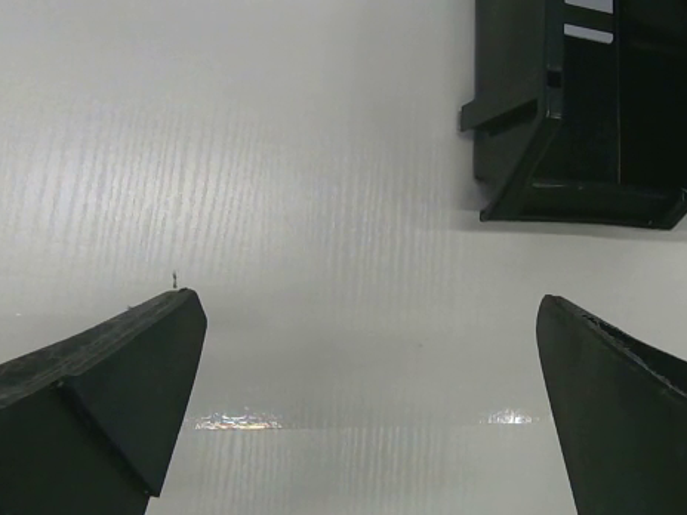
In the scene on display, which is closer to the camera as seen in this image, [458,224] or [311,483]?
[311,483]

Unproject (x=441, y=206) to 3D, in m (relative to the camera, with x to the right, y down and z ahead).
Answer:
(0.051, -0.027, 0.304)

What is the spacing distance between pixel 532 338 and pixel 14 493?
281mm

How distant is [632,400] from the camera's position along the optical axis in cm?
9.0

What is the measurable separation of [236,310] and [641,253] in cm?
24.0

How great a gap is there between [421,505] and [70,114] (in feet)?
0.817

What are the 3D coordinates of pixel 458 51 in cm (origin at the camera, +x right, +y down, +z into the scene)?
(6.2, -11.1, 30.8)

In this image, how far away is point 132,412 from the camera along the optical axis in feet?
0.383

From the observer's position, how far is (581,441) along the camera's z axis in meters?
0.116

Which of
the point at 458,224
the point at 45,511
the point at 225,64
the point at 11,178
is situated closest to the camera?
the point at 45,511

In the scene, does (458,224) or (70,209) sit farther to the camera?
(458,224)

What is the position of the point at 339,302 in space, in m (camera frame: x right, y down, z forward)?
(-0.002, 0.022, 0.288)

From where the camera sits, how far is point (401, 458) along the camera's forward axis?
0.297m

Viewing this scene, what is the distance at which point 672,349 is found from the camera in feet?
1.143

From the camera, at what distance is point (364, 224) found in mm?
292

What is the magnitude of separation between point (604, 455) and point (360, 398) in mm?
195

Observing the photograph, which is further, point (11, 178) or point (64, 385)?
point (11, 178)

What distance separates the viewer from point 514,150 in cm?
25.7

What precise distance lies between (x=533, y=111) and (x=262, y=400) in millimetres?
178

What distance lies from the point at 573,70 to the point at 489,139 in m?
0.086

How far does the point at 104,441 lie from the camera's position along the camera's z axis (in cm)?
10.6

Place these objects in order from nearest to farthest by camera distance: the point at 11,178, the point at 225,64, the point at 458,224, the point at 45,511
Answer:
the point at 45,511 → the point at 11,178 → the point at 225,64 → the point at 458,224

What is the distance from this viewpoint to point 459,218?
0.307m
